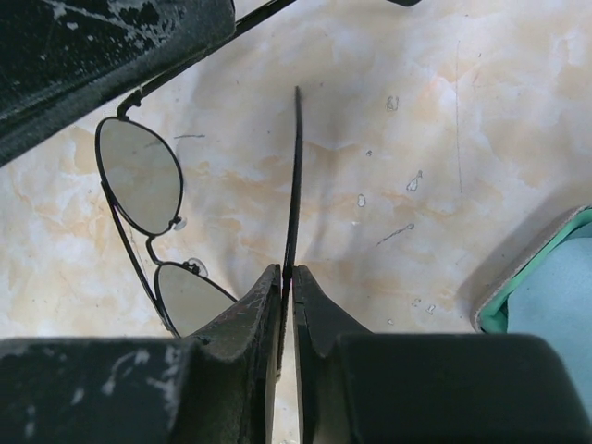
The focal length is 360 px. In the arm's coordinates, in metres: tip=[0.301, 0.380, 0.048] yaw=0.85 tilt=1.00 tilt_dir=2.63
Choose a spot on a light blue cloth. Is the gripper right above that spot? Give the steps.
Light blue cloth: pixel (549, 307)
Where the gripper would land: (306, 271)
Error right in the image ≈ 0.101 m
Error up in the image ≈ -0.012 m
Image right, in the arm's axes = (cos(yaw), sin(yaw)) = (cos(0.85), sin(0.85)) = (0.660, 0.751)
Image up, in the arm's axes = (-sin(yaw), cos(yaw)) = (-0.751, 0.660)
Move = error right × image right + error up × image up = 0.101 × (0.660, 0.751) + (-0.012) × (-0.751, 0.660) = (0.076, 0.068) m
Target = tip + move = (0.301, 0.380) + (0.076, 0.068) = (0.377, 0.448) m
Distance to move = √(0.076² + 0.068²) = 0.102 m
Lined up (within 0.02 m)? 0.102 ≥ 0.02, so no
